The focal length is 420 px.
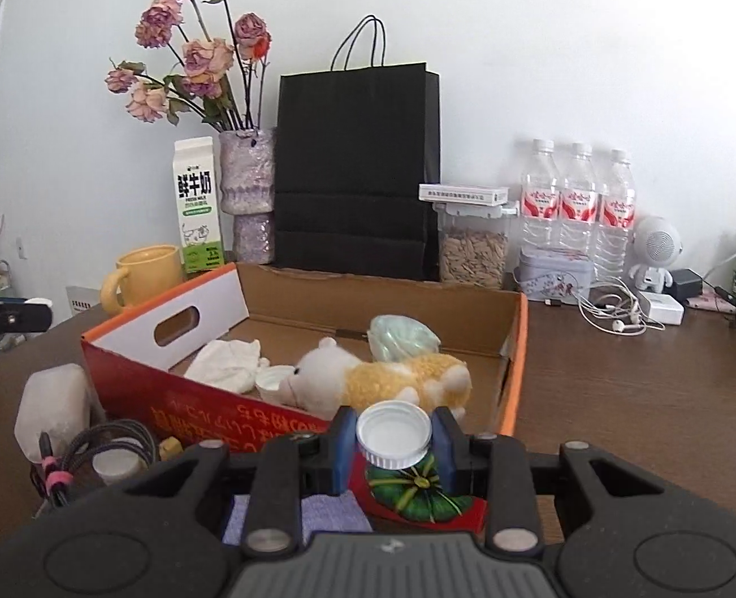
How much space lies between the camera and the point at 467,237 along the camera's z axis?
57.3cm

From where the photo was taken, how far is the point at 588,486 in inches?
2.57

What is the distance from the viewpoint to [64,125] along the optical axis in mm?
959

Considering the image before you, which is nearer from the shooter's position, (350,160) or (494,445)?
(494,445)

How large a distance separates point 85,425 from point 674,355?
0.586 m

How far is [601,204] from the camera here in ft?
1.827

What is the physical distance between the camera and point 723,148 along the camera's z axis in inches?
18.79

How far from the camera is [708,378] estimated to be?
333mm

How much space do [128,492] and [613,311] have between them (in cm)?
56.8

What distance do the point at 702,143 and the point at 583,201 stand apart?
0.258 meters

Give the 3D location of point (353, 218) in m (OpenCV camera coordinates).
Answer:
(-0.023, -0.122, 0.631)

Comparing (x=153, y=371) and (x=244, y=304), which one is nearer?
(x=153, y=371)

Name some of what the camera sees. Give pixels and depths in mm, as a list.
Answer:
- translucent container (54, 413): 242 mm
- pale green wad (402, 337): 329 mm
- white ribbed bottle lid (394, 436): 116 mm

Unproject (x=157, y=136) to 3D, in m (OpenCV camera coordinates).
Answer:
(-0.497, -0.383, 0.847)

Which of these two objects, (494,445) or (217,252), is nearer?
(494,445)

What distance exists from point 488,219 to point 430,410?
1.176 feet

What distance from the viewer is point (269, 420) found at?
219mm

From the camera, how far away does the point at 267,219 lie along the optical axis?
2.319ft
